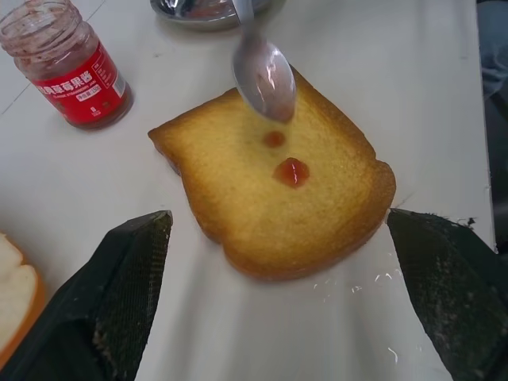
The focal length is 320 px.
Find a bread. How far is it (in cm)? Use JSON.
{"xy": [281, 229], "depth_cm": 15.5}
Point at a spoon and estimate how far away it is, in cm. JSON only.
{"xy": [262, 69], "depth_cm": 13.6}
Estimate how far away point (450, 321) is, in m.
0.070
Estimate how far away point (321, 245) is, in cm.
14.8
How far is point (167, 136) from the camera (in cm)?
20.5
